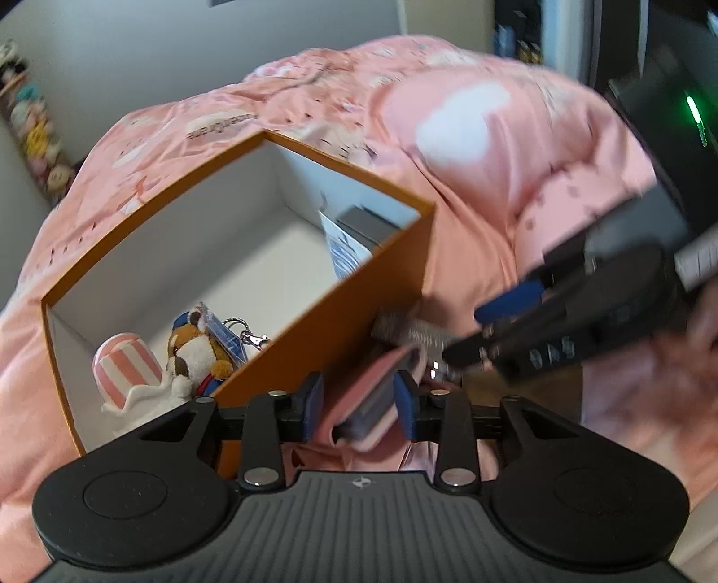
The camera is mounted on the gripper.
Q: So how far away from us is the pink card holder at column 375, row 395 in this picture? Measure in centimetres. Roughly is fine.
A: 20 cm
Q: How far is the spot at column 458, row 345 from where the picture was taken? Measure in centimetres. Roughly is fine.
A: 19 cm
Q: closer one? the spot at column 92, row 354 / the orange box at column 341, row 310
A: The orange box at column 341, row 310
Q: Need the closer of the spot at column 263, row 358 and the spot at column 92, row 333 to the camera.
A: The spot at column 263, row 358
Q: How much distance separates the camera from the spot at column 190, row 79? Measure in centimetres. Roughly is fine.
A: 152 cm
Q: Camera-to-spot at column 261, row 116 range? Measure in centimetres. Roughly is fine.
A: 62 cm
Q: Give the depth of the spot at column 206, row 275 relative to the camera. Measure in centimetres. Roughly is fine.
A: 36 cm
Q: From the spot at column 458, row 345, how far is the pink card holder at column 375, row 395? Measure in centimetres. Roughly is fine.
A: 6 cm
